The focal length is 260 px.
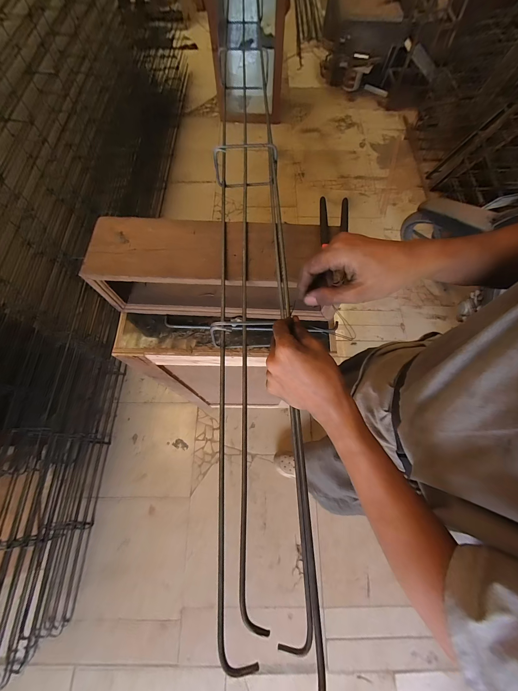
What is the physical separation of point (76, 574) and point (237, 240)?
1599mm

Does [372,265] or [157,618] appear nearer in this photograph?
[372,265]

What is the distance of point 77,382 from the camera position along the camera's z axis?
130.8cm

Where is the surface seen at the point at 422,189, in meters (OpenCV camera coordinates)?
(1.283, -1.222, 2.063)

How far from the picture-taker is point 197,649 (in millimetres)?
1106

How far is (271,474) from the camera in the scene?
4.356ft

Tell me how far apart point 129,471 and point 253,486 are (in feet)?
2.030

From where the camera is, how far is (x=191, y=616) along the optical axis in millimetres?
1140

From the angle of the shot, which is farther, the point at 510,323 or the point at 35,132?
the point at 35,132

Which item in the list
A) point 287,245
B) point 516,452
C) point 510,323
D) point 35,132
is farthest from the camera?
point 35,132

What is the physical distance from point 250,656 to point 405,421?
51.08 inches

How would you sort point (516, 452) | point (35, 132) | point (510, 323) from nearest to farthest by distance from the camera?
point (516, 452) < point (510, 323) < point (35, 132)

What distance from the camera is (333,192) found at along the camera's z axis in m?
2.008

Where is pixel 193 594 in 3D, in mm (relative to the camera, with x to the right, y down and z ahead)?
(-288, 1098, 1164)

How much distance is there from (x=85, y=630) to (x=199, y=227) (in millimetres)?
1660

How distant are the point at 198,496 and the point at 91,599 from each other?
0.583 meters

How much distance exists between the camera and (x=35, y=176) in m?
1.162

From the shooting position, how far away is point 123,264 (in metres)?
0.471

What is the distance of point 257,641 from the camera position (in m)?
1.060

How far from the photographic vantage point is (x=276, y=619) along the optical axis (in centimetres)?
110.5

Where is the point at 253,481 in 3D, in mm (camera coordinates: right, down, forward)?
(-25, 667, 1292)

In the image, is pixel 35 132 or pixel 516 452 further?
pixel 35 132

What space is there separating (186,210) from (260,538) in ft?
7.565
